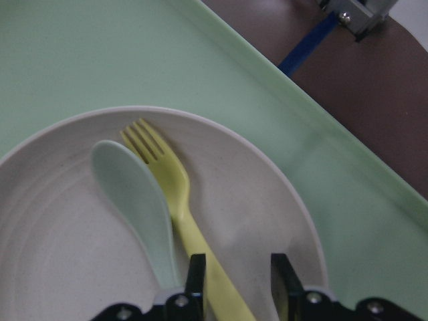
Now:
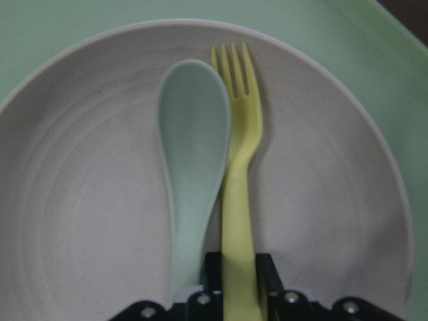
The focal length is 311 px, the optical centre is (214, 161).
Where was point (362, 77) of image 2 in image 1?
[295, 144]
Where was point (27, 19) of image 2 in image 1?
[10, 99]
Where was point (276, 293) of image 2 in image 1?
on the gripper
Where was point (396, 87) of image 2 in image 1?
[323, 152]
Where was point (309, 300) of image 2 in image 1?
on the gripper
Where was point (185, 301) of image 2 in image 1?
on the gripper
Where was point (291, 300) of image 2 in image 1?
on the gripper
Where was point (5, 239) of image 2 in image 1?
out of view
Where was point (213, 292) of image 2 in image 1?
on the gripper
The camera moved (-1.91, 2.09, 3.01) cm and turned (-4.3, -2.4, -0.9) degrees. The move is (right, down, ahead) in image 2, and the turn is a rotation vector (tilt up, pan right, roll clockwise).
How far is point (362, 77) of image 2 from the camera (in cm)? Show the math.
Same point in image 1: (295, 144)
Lens distortion: small
Without the rotation = (295, 144) rotated by (4.3, 2.4, 0.9) degrees = (310, 122)
Disparity in x = 310 - 362 = -52 px
Pixels from centre = 310 - 214 = 96 px
Depth = (focal length · move right - pixels from centre · move ahead) / disparity = (311 · (-1.91) - 96 · 3.01) / (-52) = (-594.01 - 288.96) / (-52) = -882.97 / (-52) = 17.0 cm
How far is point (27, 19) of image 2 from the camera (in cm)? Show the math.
Same point in image 1: (10, 99)
Lens distortion: small
Without the rotation = (10, 99) rotated by (4.3, 2.4, 0.9) degrees = (26, 73)
Disparity in y = 73 - 19 = 54 px
Pixels from centre = 73 - 161 = -88 px
Depth = (focal length · move down - pixels from centre · move ahead) / disparity = (311 · 2.09 - (-88) · 3.01) / 54 = (649.99 - (-264.88)) / 54 = 914.87 / 54 = 16.9 cm
